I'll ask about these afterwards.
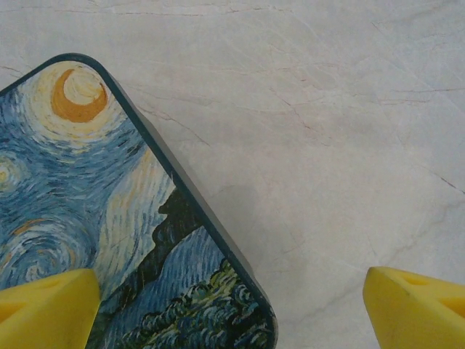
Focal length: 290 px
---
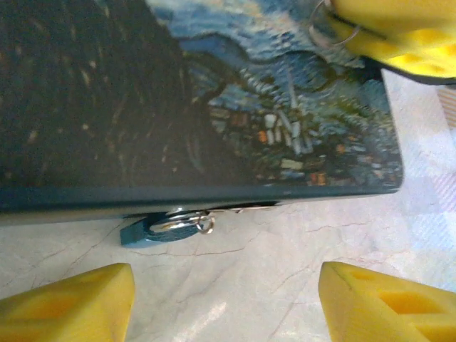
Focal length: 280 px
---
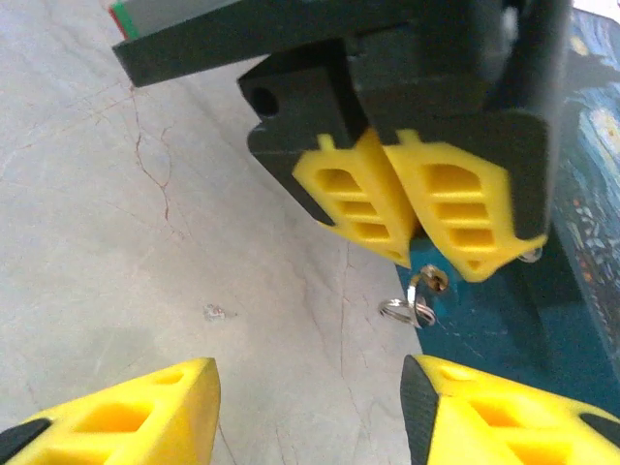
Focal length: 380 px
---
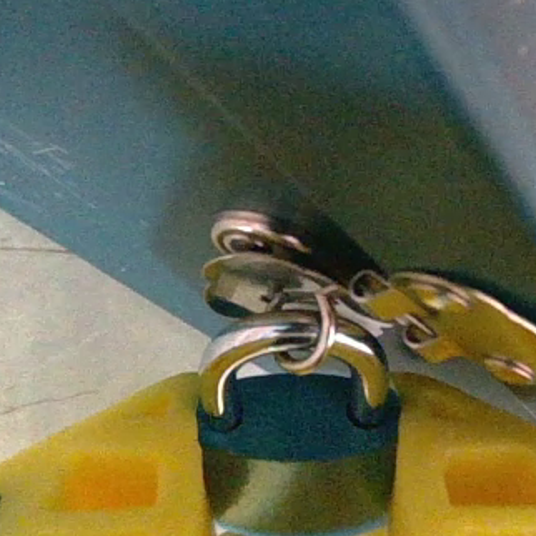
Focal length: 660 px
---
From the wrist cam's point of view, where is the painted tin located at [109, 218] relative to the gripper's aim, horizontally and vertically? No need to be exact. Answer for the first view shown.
left: 0.04 m, up: 0.02 m
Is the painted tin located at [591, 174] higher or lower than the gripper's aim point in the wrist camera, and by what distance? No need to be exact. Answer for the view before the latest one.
up: 0.03 m
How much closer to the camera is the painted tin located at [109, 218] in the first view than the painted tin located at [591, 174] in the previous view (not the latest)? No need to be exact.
0.03 m
